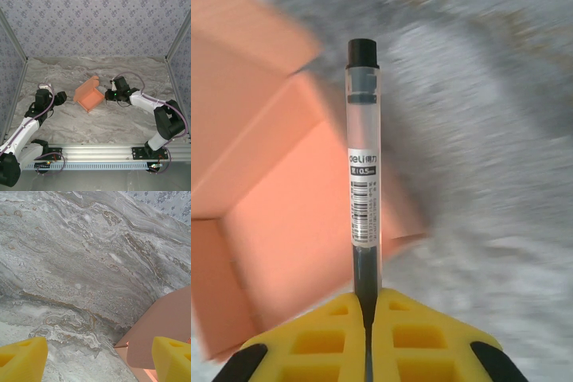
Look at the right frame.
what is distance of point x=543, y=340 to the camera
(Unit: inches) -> 6 inches.
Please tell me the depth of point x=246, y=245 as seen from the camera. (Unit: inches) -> 9 inches.
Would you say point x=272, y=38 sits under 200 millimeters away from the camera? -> Yes.
